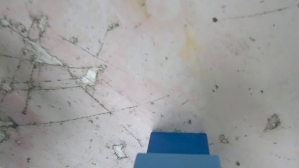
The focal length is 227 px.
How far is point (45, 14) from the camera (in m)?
0.107
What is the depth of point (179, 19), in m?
0.104
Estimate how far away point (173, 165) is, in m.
0.081
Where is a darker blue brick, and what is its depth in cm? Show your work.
Location: (177, 143)
Opposite edges: (149, 142), (208, 144)
Size in pixels = √((208 - 149)² + (144 - 142)²) = 59 px
Actual size ≈ 3.1 cm
Distance from the camera = focal length × actual size / size in pixels = 227 × 3.1 / 59 = 11.9 cm
